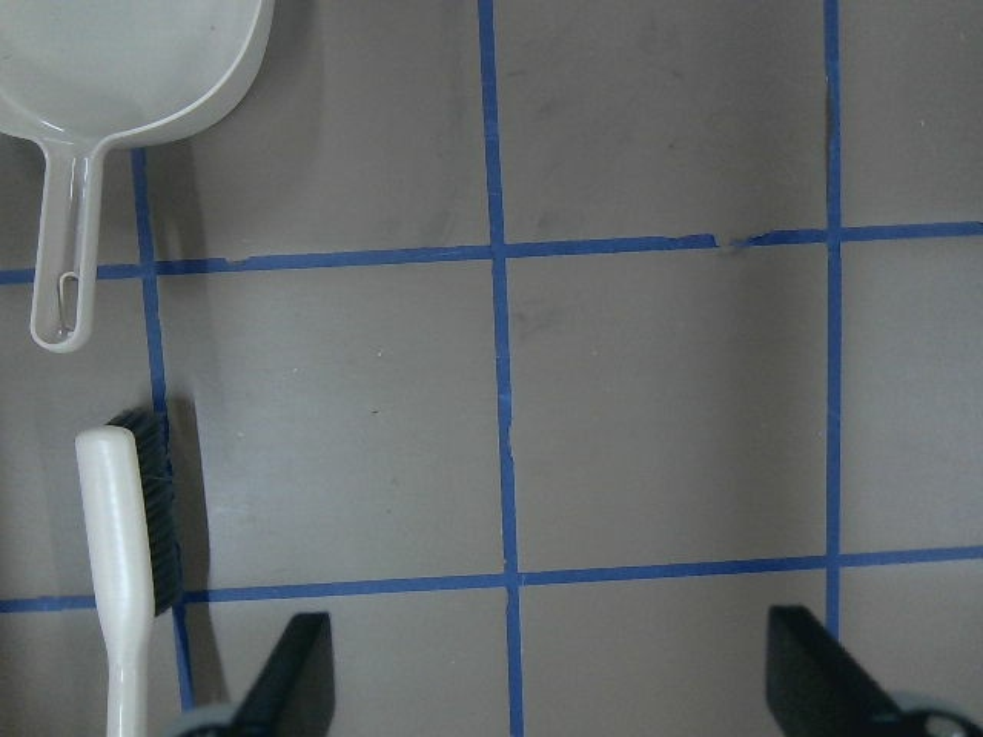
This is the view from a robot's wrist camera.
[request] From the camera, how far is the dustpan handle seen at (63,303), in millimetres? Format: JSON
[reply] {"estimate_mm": 418}
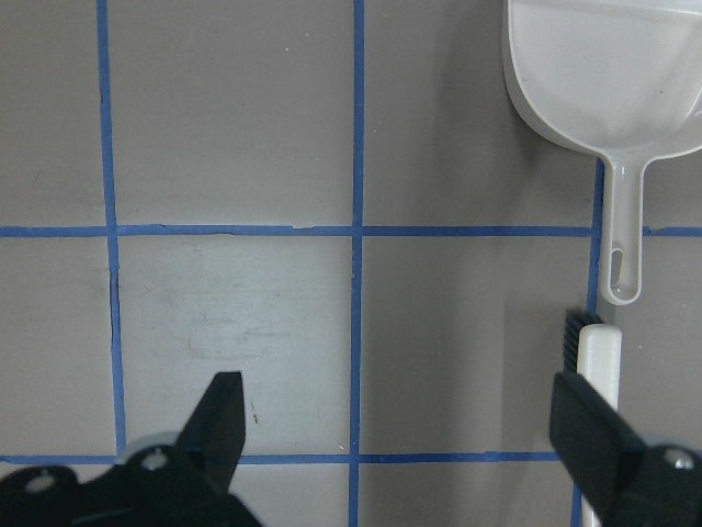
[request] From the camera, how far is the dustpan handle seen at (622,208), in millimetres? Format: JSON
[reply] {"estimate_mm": 433}
